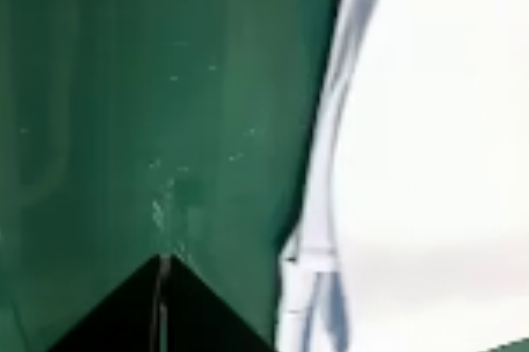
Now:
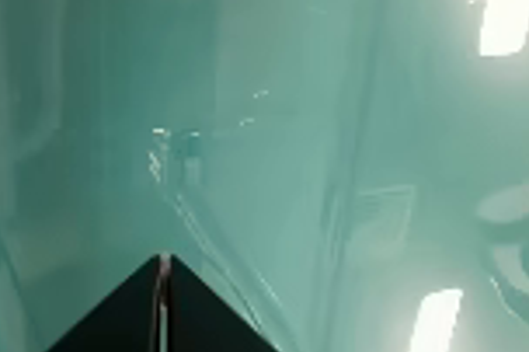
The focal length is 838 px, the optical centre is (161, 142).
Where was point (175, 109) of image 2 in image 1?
[178, 158]
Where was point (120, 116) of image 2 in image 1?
[124, 162]
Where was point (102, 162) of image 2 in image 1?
[106, 206]
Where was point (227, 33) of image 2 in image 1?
[229, 85]
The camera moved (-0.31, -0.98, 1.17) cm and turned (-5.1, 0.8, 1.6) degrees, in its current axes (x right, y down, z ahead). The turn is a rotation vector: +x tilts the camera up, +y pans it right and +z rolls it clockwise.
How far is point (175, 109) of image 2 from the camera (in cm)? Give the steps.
Same point in image 1: (178, 158)
Lens distortion: small
With the camera's turn undone = (178, 158) rotated by (5.1, -0.8, -1.6) degrees = (166, 83)
Shift in y = 83 - 109 = -26 px
Pixels from centre = 83 - 142 = -59 px
Depth = (focal length * move down - pixels from centre * move ahead) / shift = (838 * (-0.98) - (-59) * 1.17) / (-26) = (-821.24 - (-69.03)) / (-26) = -752.21 / (-26) = 28.9 cm
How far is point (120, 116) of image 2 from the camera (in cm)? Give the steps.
Same point in image 1: (124, 162)
Lens distortion: small
With the camera's turn undone = (124, 162) rotated by (5.1, -0.8, -1.6) degrees = (112, 89)
Shift in y = 89 - 116 = -27 px
Pixels from centre = 89 - 142 = -53 px
Depth = (focal length * move down - pixels from centre * move ahead) / shift = (838 * (-0.98) - (-53) * 1.17) / (-27) = (-821.24 - (-62.01)) / (-27) = -759.23 / (-27) = 28.1 cm
